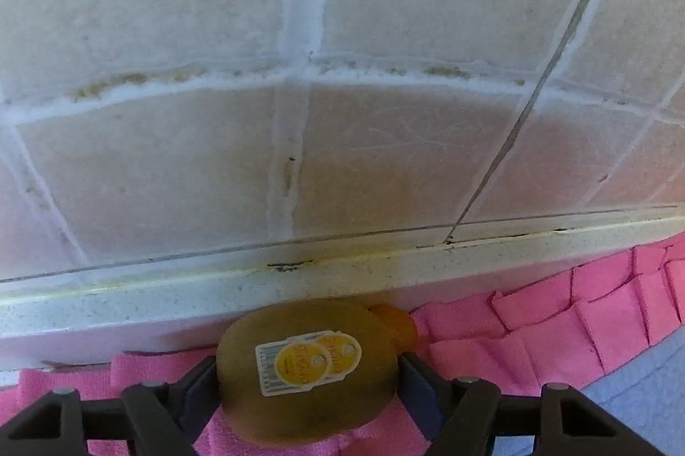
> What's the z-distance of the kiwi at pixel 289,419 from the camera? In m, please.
0.119 metres
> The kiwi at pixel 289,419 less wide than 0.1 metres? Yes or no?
yes
